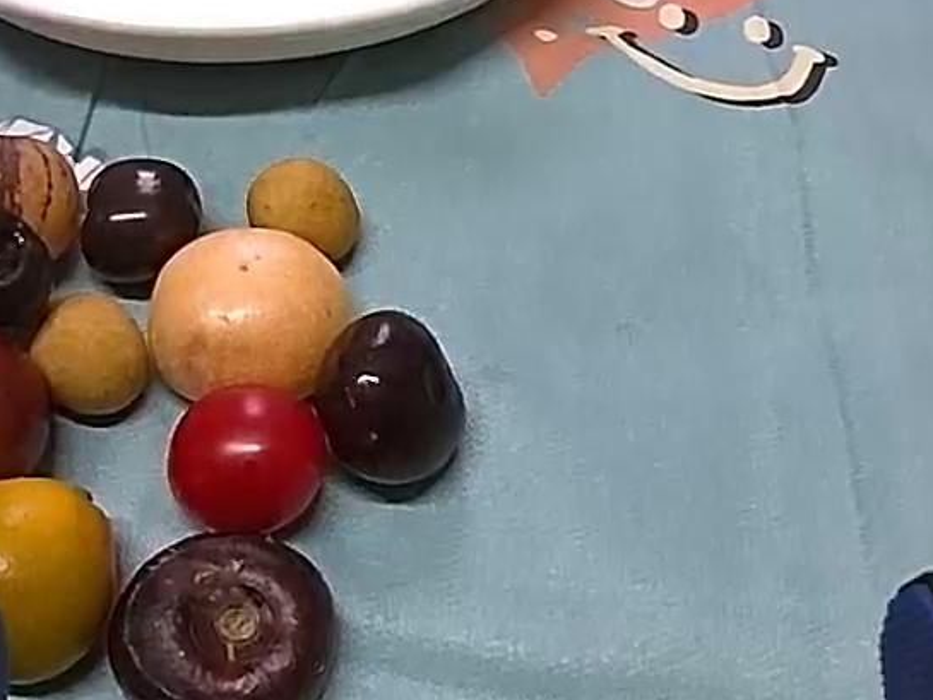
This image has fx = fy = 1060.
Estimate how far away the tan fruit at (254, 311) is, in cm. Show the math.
True size ≈ 4.5 cm
Endpoints: (150, 317), (352, 307)
Size in pixels = √((352 - 150)² + (317 - 307)²) = 202 px
Distance = focal length × true size / size in pixels = 1060 × 4.5 / 202 = 23.6 cm
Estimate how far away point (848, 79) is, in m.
0.327
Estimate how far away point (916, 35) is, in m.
0.345
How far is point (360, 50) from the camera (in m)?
0.311
